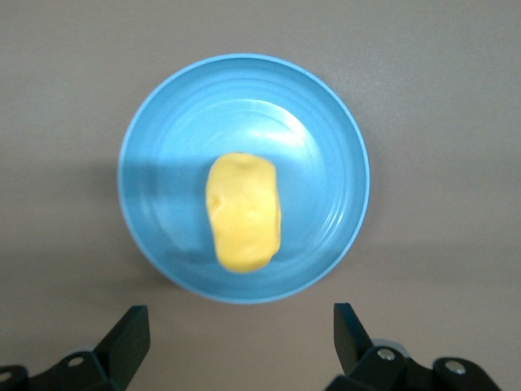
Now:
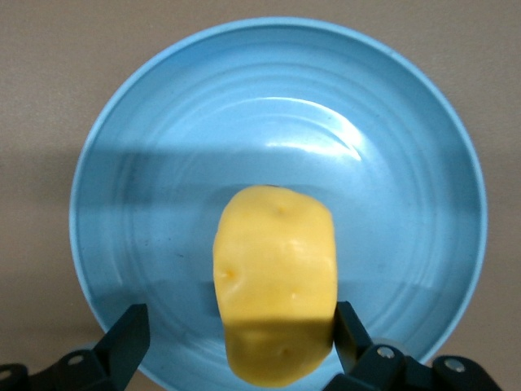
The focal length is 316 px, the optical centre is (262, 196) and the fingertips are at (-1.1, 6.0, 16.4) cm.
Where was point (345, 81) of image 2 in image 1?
[284, 88]
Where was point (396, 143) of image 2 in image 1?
[318, 126]
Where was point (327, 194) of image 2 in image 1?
[277, 159]
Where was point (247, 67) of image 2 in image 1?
[223, 81]
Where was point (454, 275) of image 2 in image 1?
[356, 205]
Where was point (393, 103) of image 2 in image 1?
[314, 101]
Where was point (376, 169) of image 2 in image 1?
[308, 142]
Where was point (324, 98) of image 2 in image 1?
[273, 98]
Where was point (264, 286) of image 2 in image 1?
[235, 206]
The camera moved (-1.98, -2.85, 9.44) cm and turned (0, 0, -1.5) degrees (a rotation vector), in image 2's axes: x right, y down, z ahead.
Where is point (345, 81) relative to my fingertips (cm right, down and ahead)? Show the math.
Match in image 1: (284, 88)
Lens distortion: small
With the camera's turn undone = (284, 88) rotated by (0, 0, 1.5) degrees = (287, 89)
Shift in x = 287 - 345 = -58 px
Pixels from centre = 287 - 262 = 25 px
Depth = (focal length * move right - pixels from centre * move ahead) / shift = (316 * (-1.98) - 25 * 9.44) / (-58) = (-625.68 - 236) / (-58) = -861.68 / (-58) = 14.9 cm
Right of the camera = (x - centre x) * depth / focal length = (345 - 262) * 14.9 / 316 = 3.9 cm
Down from the camera = (y - centre y) * depth / focal length = (81 - 196) * 14.9 / 316 = -5.4 cm
Offset = (right, down, depth) - fingertips = (3.9, -5.4, 14.9) - (-1.1, 6.0, 16.4) = (5.0, -11.4, -1.5) cm
Would the fingertips close on that exact spot? no
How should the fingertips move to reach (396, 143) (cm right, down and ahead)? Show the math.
Match in image 1: (318, 126)
Lens distortion: small
With the camera's turn undone = (318, 126) rotated by (0, 0, 1.5) degrees = (320, 127)
Shift in x = 320 - 396 = -76 px
Pixels from centre = 320 - 262 = 58 px
Depth = (focal length * move right - pixels from centre * move ahead) / shift = (316 * (-1.98) - 58 * 9.44) / (-76) = (-625.68 - 547.52) / (-76) = -1173.2 / (-76) = 15.4 cm
Right of the camera = (x - centre x) * depth / focal length = (396 - 262) * 15.4 / 316 = 6.5 cm
Down from the camera = (y - centre y) * depth / focal length = (143 - 196) * 15.4 / 316 = -2.6 cm
Offset = (right, down, depth) - fingertips = (6.5, -2.6, 15.4) - (-1.1, 6.0, 16.4) = (7.6, -8.6, -1.0) cm
Would the fingertips close on that exact spot? no
